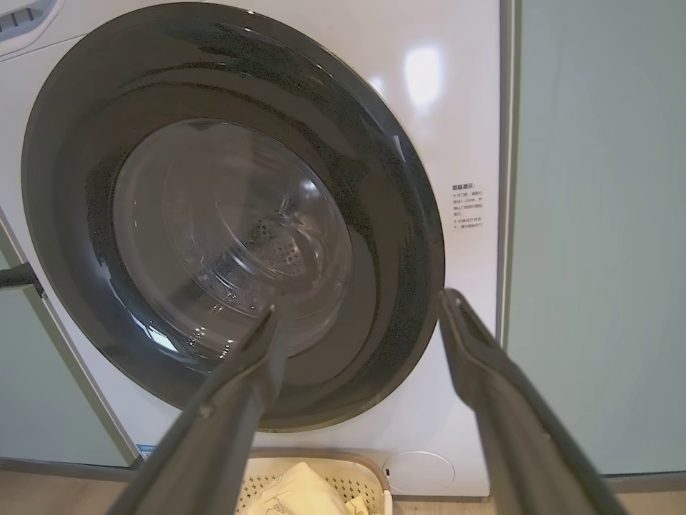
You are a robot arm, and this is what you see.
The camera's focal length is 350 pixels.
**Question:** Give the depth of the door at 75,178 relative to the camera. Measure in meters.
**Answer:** It's about 0.387 m away.

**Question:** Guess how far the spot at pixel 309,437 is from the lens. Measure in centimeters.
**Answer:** Estimated at 52.6 cm.

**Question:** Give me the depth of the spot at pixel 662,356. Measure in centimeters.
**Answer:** I'd estimate 38.2 cm.

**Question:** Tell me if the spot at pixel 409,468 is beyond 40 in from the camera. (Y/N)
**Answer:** N

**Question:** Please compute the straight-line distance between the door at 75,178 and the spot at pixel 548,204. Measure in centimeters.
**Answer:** ~49.8 cm

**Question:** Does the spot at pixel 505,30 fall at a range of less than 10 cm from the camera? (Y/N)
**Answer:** N

